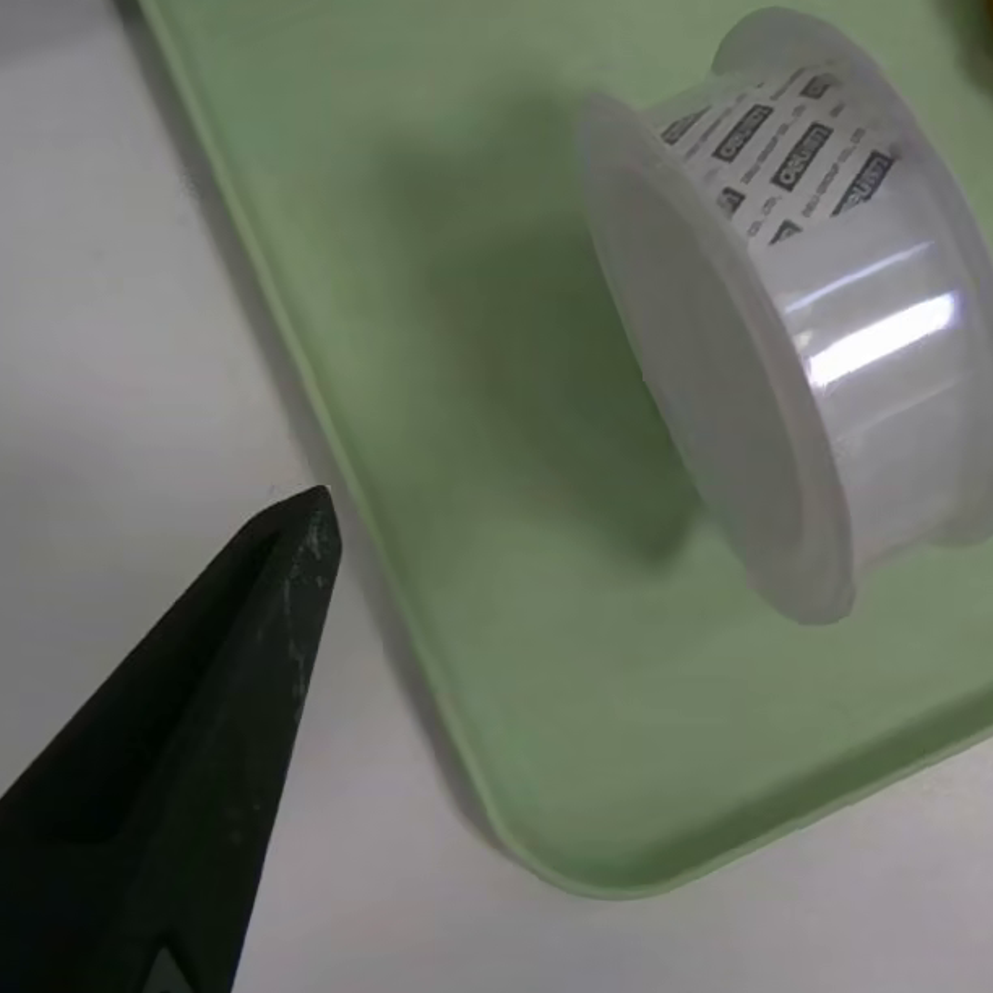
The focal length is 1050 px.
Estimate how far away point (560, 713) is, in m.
0.248
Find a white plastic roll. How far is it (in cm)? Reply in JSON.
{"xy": [790, 247], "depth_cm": 15.2}
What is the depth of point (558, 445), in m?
0.246
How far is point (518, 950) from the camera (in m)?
0.249
